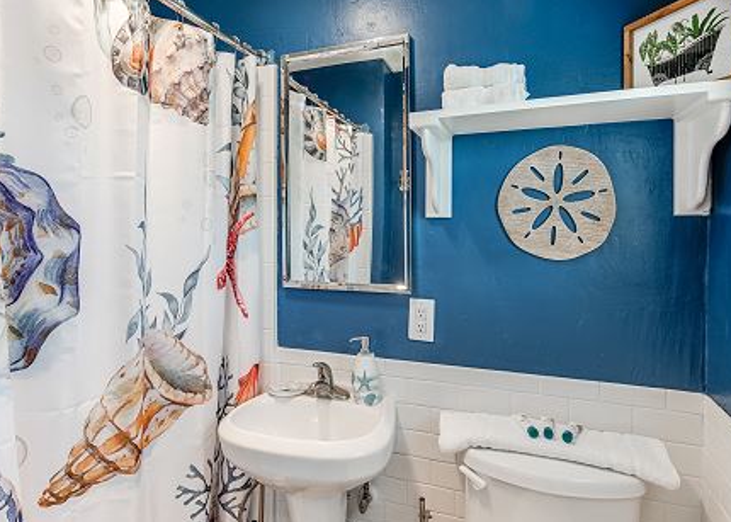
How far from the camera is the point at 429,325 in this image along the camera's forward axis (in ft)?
4.63

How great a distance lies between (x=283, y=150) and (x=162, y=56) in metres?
0.51

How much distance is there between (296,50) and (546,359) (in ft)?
4.15

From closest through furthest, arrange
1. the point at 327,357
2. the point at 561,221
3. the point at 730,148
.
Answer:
the point at 730,148 < the point at 561,221 < the point at 327,357

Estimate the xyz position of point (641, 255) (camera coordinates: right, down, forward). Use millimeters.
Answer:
(707, -16, 1212)

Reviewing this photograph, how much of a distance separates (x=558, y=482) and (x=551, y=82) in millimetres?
998

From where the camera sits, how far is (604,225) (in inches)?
48.4

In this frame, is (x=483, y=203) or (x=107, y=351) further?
(x=483, y=203)

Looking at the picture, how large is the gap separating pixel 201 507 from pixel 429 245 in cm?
104

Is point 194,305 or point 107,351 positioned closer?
point 107,351

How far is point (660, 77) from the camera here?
1.11 m

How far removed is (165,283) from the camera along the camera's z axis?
1.24m

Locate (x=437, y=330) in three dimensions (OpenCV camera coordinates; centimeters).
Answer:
(21, 21, 141)

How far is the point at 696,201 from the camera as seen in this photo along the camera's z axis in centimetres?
109

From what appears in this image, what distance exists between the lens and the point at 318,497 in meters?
1.28

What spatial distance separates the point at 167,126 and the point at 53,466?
0.86m

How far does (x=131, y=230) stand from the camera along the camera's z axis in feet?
3.55

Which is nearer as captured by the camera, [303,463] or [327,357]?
[303,463]

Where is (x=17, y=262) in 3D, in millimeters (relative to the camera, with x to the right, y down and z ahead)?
(-723, 2, 916)

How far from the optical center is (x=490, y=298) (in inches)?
53.1

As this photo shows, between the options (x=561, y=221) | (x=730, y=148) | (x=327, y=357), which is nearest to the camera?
(x=730, y=148)

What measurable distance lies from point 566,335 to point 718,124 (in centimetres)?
60

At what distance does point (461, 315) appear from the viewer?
1.38 metres
